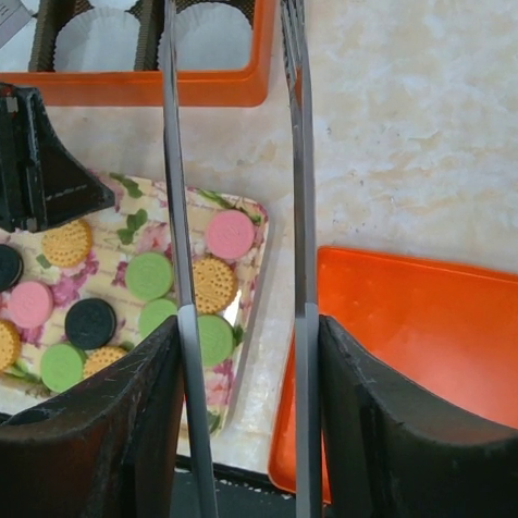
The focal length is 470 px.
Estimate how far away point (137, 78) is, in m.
0.404
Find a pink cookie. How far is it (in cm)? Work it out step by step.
Position in the image: (232, 230)
Opposite edges: (206, 228), (253, 240)
Size in pixels = √((253 - 206)² + (240 - 228)²) = 49 px
True size ≈ 4.4 cm
Distance = focal length × true size / size in pixels = 470 × 4.4 / 49 = 42.2 cm
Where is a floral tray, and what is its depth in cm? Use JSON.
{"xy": [132, 224], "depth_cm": 43.9}
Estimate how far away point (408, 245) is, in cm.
40.0
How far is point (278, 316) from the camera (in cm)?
41.0
